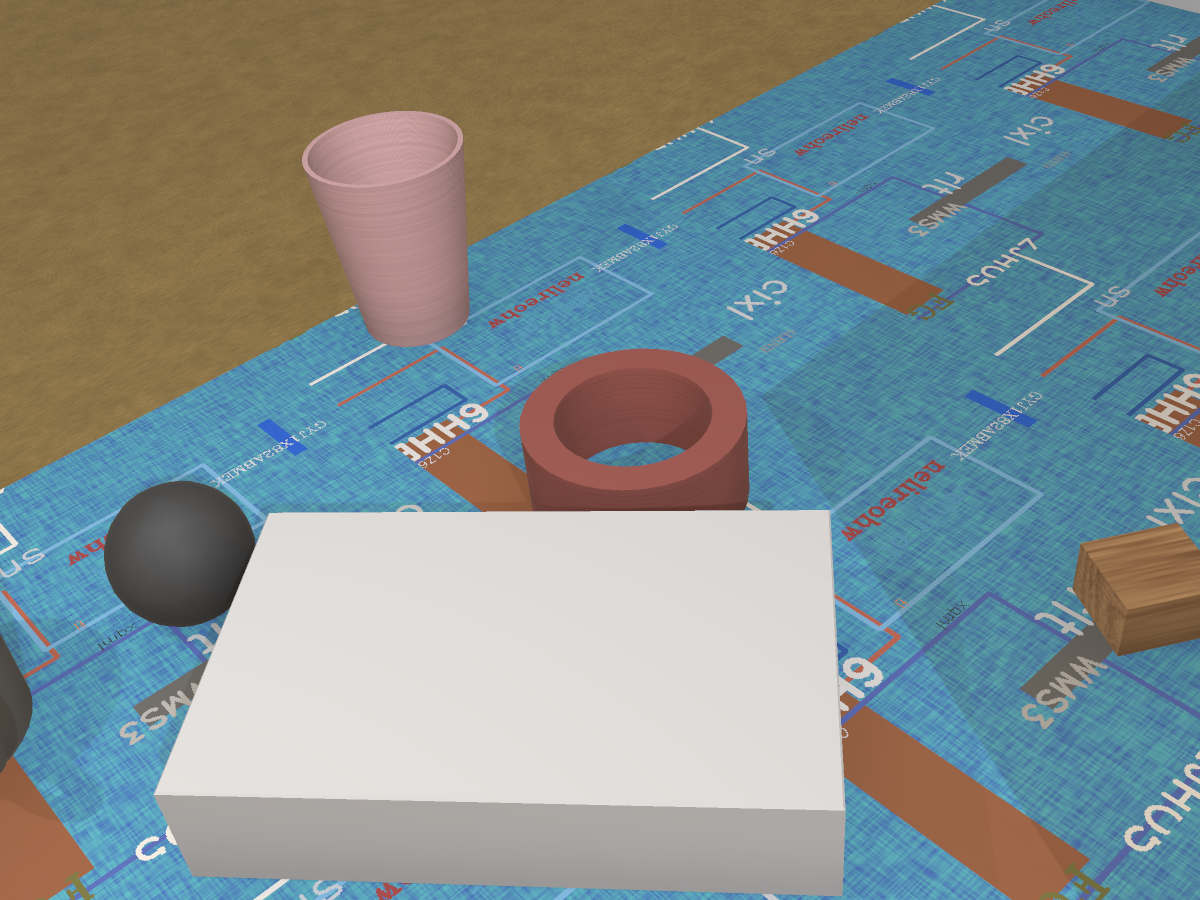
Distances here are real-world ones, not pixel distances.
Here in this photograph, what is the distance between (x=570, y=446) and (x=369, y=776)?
23.8 cm

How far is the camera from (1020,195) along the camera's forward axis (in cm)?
87.5

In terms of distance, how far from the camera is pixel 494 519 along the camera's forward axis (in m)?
0.60

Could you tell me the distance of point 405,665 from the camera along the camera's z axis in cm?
54.1

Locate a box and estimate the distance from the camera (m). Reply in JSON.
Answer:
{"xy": [523, 704], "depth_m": 0.520}

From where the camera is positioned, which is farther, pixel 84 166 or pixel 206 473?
pixel 84 166

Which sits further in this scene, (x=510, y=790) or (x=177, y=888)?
(x=177, y=888)

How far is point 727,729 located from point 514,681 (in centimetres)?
8.5

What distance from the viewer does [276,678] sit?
54.1cm

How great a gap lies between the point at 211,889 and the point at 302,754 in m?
0.07

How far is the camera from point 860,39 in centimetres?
323.9

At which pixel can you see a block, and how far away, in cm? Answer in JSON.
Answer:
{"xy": [1141, 588], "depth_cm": 57.1}

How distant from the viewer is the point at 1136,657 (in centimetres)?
57.9

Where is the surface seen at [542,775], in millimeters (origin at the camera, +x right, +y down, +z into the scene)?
(-21, 116, 494)

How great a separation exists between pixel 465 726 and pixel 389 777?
0.03m

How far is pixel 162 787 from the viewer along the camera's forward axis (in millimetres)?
505

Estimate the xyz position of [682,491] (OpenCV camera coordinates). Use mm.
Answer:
(37, 19, 623)

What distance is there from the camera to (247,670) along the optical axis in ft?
1.79

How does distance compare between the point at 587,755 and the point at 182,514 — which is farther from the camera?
the point at 182,514
